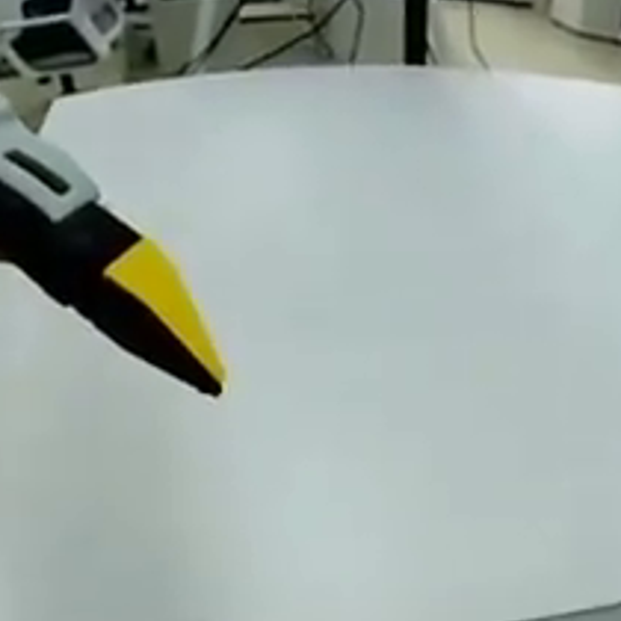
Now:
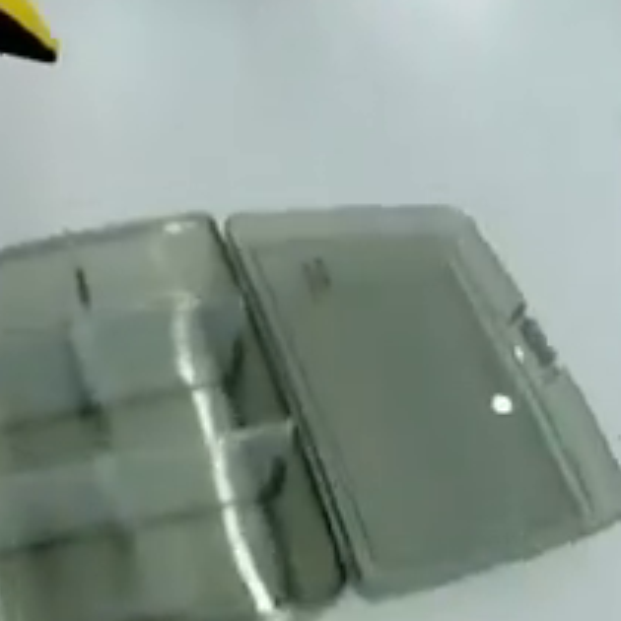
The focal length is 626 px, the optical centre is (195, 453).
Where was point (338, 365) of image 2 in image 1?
out of view
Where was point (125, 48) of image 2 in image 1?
[274, 245]
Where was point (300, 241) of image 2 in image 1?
out of view
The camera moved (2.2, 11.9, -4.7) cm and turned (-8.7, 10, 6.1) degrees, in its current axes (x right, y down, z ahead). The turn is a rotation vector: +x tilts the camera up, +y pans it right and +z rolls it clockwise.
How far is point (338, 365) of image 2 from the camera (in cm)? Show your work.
Match in image 1: out of view, so can't triangulate
Depth ~ 22.1 cm
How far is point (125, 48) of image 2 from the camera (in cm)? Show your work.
Match in image 1: (274, 245)
Lens distortion: too large to triangulate
Depth ~ 40.0 cm
